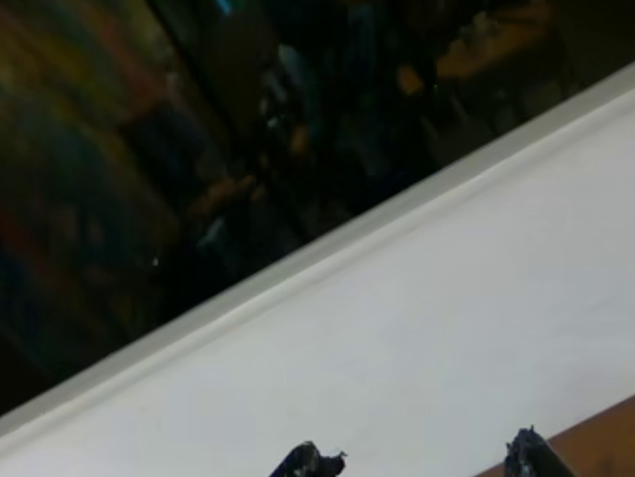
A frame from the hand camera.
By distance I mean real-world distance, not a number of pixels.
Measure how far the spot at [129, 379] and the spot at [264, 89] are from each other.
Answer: about 15.2 inches
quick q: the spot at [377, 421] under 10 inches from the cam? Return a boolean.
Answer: false
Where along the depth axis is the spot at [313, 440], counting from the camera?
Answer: about 29.6 inches
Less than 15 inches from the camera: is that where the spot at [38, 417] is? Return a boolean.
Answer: false
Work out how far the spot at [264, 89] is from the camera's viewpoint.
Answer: about 31.3 inches
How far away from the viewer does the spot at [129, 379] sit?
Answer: about 28.3 inches
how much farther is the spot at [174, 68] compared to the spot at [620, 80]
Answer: about 6.1 inches
